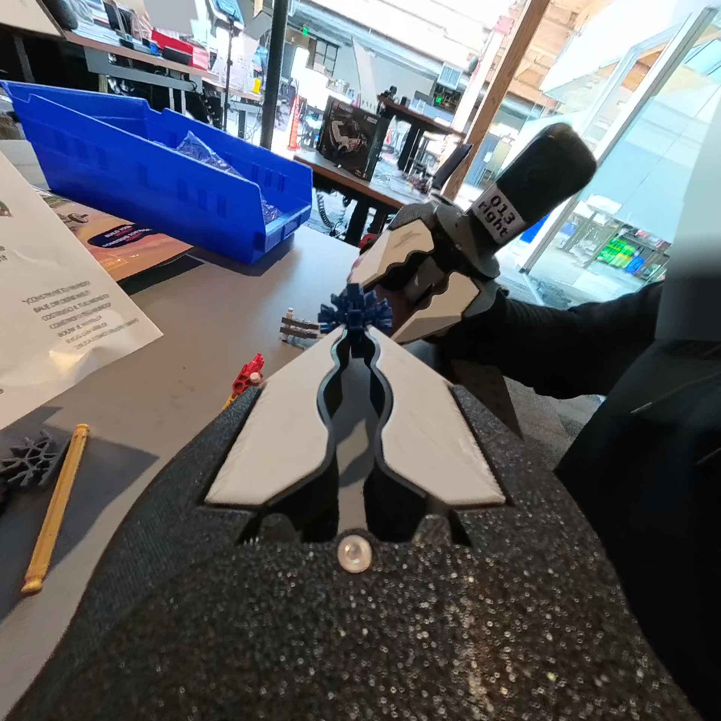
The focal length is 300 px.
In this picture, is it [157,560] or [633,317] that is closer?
[157,560]

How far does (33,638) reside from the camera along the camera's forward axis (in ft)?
0.41

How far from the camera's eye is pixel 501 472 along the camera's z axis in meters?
0.07

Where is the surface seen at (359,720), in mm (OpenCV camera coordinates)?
(0, 43, 36)

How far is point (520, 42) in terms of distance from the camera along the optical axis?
2711 mm

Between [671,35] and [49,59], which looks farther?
[671,35]

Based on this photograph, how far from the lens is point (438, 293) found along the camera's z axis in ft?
0.67

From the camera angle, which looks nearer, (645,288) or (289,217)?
(645,288)

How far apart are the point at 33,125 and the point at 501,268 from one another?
4.24 meters

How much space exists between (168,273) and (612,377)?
0.52 m

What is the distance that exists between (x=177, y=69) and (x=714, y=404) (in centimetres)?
283.6

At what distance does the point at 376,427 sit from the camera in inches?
10.54

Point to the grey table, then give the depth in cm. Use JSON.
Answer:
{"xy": [218, 308], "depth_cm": 31.8}

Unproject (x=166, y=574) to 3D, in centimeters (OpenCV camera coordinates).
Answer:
(-3.3, 3.7, 5.2)

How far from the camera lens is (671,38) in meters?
2.86

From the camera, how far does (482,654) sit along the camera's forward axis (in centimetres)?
4.1

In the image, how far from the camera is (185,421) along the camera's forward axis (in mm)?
214

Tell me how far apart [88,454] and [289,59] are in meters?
6.27
